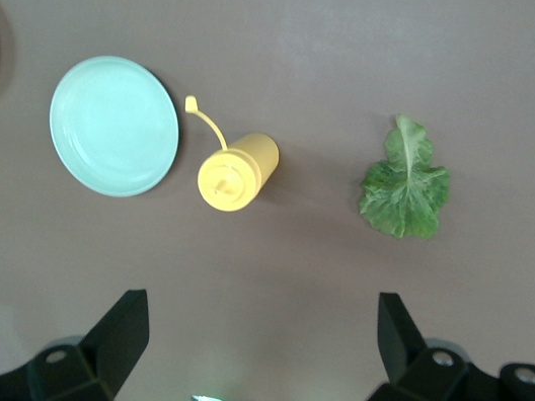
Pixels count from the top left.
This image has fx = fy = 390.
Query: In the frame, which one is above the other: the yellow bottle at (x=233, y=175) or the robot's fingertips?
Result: The yellow bottle at (x=233, y=175) appears above the robot's fingertips in the frame.
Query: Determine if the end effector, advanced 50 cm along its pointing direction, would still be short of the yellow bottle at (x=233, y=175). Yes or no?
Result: no
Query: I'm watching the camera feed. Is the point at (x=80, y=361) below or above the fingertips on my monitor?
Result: The point at (x=80, y=361) appears below the fingertips in the photo.
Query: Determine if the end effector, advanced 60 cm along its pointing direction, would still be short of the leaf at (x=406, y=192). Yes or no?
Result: no
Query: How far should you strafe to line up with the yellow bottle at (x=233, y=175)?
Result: From here, 47 mm left.
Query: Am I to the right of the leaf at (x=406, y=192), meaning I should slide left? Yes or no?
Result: no
